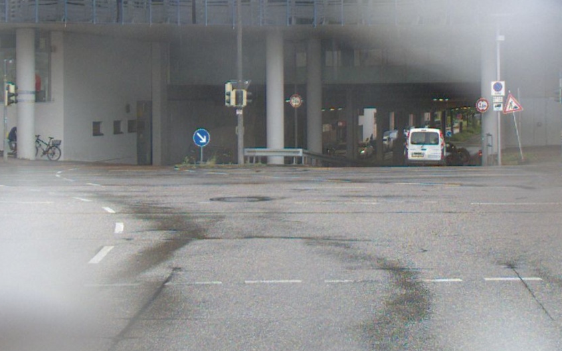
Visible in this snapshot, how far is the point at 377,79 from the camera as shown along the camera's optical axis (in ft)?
188

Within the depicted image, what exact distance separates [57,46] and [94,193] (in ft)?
92.6

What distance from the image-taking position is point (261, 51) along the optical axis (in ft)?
194

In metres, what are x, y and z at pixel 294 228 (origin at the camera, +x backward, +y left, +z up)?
(-14.25, -0.17, -0.66)

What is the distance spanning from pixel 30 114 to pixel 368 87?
87.2 ft

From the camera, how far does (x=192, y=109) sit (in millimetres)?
66038

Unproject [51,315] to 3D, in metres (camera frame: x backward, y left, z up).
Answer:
(-8.00, 1.69, -0.98)

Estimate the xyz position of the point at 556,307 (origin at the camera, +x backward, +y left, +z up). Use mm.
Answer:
(-8353, -2095, -948)

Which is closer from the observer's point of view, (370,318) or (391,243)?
(370,318)

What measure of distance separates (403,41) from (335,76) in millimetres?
4021

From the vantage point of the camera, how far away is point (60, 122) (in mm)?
49382

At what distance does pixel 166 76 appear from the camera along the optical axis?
60.1 metres

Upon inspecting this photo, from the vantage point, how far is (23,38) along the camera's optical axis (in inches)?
1829

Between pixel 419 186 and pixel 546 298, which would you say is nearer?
pixel 546 298

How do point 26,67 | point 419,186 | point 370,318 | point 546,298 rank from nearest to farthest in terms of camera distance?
point 370,318
point 546,298
point 419,186
point 26,67

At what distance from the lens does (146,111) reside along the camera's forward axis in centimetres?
5893

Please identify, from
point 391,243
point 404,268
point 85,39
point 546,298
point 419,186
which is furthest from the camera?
point 85,39

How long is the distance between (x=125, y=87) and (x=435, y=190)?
120 feet

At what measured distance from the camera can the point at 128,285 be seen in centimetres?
942

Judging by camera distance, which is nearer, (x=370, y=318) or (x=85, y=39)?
(x=370, y=318)

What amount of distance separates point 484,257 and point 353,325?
11.3ft

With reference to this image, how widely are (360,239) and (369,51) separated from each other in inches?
1790

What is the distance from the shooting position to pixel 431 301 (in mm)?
8662
